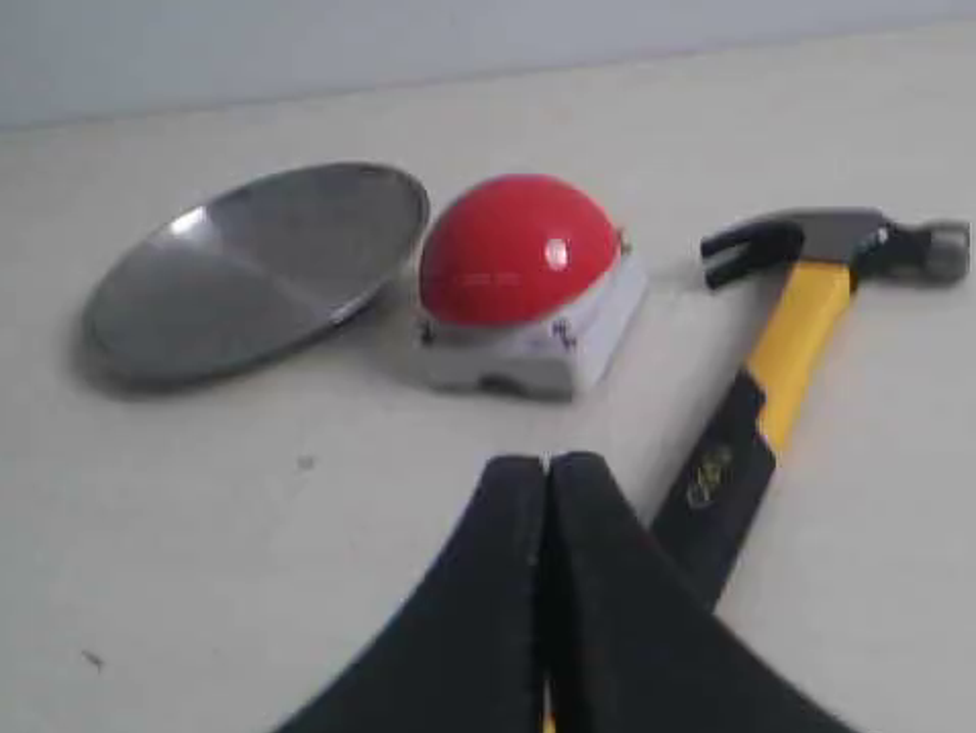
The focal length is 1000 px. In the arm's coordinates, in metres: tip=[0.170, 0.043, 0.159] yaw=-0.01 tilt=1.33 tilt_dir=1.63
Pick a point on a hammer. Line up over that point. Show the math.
Hammer: pixel (789, 348)
Spot straight below the gripper: below the image
Error right in the image: about 0.056 m
Error up in the image: about 0.222 m
Image right, in the arm's axes = (cos(yaw), sin(yaw)) = (cos(-0.01), sin(-0.01)) = (1.000, -0.010)
Image up, in the arm's axes = (-sin(yaw), cos(yaw)) = (0.010, 1.000)
Move = error right * image right + error up * image up = 0.056 * (1.000, -0.010) + 0.222 * (0.010, 1.000) = (0.058, 0.221) m
Target = tip + move = (0.170, 0.043) + (0.058, 0.221) = (0.228, 0.264) m
Distance to move = sqrt(0.058^2 + 0.221^2) = 0.228 m
Lined up before moving (within 0.02 m)? 0.228 >= 0.02, so no
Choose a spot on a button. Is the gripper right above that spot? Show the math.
Button: pixel (513, 250)
Spot straight below the gripper: below the image
Error right in the image: about -0.047 m
Error up in the image: about 0.276 m
Image right, in the arm's axes = (cos(yaw), sin(yaw)) = (cos(-0.01), sin(-0.01)) = (1.000, -0.010)
Image up, in the arm's axes = (-sin(yaw), cos(yaw)) = (0.010, 1.000)
Move = error right * image right + error up * image up = -0.047 * (1.000, -0.010) + 0.276 * (0.010, 1.000) = (-0.044, 0.276) m
Target = tip + move = (0.170, 0.043) + (-0.044, 0.276) = (0.126, 0.319) m
Distance to move = sqrt((-0.044)^2 + 0.276^2) = 0.279 m
Lined up (within 0.02 m)? 0.279 >= 0.02, so no
